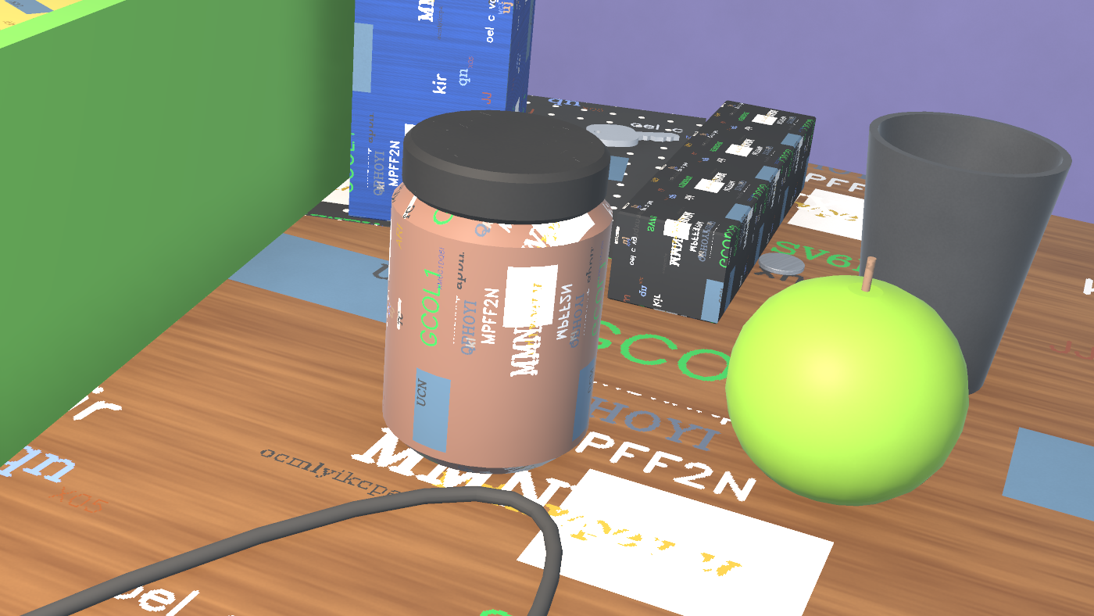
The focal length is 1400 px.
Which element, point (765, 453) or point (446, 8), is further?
point (446, 8)

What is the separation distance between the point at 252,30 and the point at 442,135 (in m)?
0.143

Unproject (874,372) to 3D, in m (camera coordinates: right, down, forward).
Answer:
(0.091, 0.018, 0.391)

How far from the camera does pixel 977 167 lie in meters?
0.514

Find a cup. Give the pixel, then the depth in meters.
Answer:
(959, 218), 0.462 meters

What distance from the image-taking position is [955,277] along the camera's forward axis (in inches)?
18.60

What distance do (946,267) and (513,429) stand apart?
163 mm

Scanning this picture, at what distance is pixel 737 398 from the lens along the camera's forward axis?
41.6 centimetres

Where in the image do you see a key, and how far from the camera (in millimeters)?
(626,135), 726 millimeters

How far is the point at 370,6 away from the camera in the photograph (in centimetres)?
56.2

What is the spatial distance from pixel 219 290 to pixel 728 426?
198mm

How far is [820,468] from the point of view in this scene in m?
0.400

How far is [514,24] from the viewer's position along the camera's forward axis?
0.569 m

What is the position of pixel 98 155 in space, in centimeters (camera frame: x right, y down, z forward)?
(-13.6, -4.6, 42.7)

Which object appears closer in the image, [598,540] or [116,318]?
[598,540]

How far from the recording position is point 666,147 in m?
0.726

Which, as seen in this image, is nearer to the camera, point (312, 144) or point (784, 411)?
point (784, 411)

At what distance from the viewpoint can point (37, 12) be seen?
59.3cm

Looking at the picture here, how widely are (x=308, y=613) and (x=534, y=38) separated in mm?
803
